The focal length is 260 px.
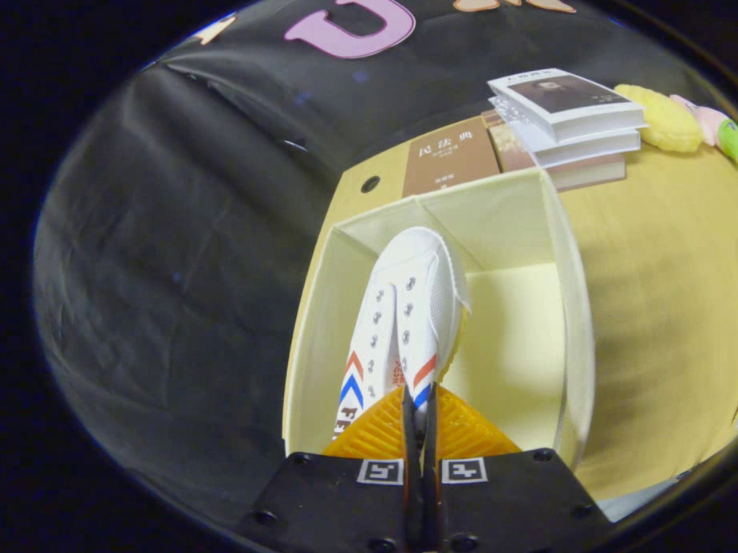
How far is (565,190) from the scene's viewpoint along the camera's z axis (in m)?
0.26

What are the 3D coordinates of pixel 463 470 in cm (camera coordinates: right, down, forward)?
(2.4, 6.8, 5.4)

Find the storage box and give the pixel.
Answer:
(571, 311)

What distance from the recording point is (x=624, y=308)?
0.551 feet

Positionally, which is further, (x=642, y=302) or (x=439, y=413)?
(x=642, y=302)

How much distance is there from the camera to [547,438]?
158 millimetres

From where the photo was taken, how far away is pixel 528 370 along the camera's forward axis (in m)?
0.20

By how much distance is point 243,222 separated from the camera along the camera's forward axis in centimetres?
67.3

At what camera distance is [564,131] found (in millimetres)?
198

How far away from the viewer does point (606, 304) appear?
0.606ft

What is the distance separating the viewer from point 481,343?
25.3 cm

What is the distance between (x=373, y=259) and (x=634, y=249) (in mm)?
304

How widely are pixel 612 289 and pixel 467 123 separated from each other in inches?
17.44

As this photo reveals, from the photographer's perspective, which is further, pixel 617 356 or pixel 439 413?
pixel 617 356

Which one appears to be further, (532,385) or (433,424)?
(532,385)

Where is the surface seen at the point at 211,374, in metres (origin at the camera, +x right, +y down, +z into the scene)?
(-0.407, 0.261, 0.524)

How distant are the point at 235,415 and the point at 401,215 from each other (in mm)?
662

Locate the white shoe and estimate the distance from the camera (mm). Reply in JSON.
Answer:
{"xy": [404, 319], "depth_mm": 145}

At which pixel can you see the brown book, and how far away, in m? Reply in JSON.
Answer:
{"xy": [450, 158], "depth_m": 0.392}

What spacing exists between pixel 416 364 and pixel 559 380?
17.0 centimetres
